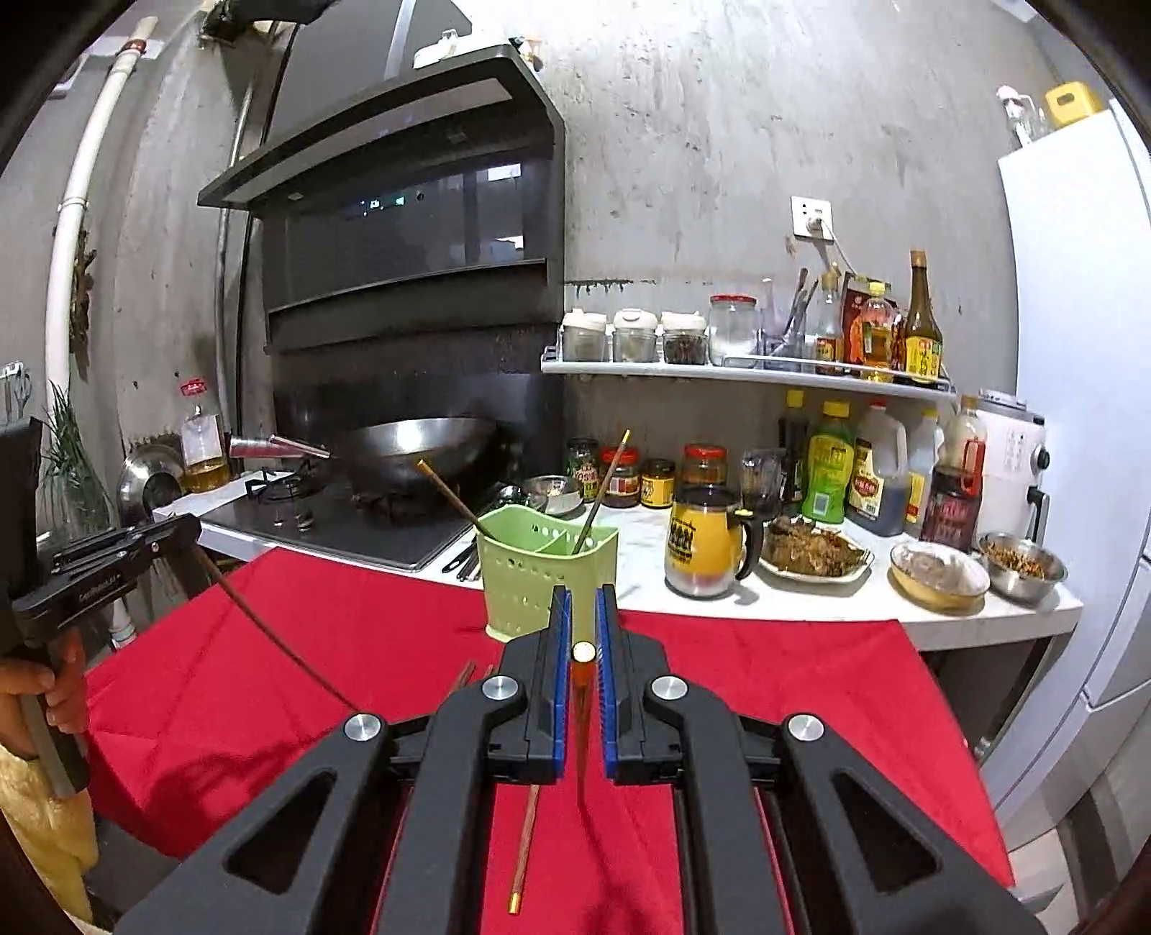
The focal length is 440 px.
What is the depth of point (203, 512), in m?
0.836
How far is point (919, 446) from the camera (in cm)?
68.3
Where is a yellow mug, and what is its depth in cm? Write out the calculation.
Pixel: (709, 534)
Opposite edges: (713, 485), (713, 596)
Size in the image = 596 - 485 = 111 px
Real size ≈ 14.6 cm
Depth = focal length · real size / size in the image = 440 · 14.6 / 111 = 57.9 cm
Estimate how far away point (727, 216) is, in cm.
73.0
